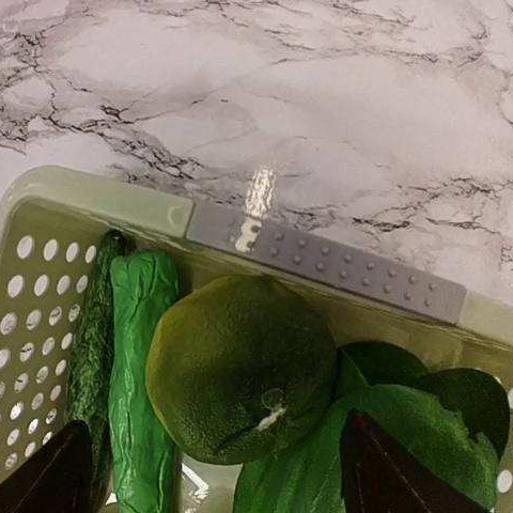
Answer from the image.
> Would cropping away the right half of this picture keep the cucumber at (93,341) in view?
yes
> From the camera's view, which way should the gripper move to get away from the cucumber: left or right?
right
